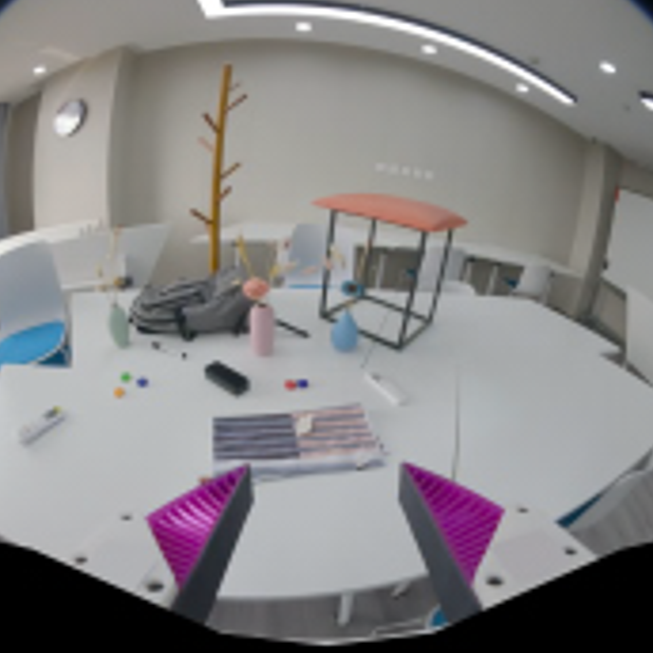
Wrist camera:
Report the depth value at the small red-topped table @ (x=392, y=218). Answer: 2.9 feet
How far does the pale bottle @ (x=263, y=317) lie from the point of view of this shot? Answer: 3.1 feet
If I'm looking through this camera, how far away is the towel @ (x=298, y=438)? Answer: 2.3 feet
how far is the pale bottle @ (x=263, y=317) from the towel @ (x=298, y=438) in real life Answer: 1.3 feet
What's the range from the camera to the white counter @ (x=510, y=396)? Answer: 3.0 feet
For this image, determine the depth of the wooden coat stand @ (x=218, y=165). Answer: 4.5 feet
